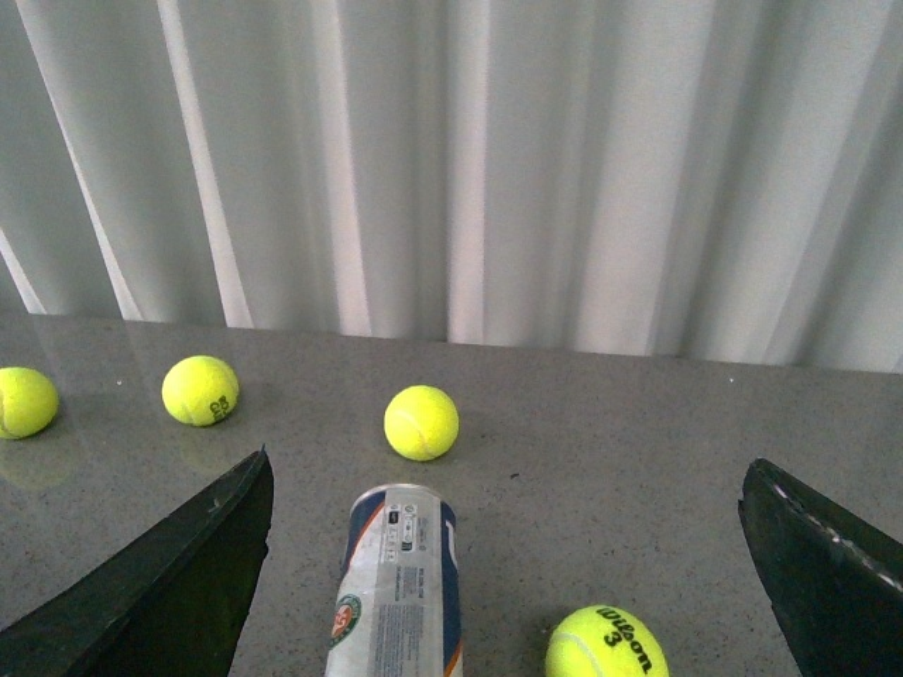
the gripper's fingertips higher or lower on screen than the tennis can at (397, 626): Higher.
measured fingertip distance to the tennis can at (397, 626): 242 mm.
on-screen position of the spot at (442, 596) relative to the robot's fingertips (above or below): Below.
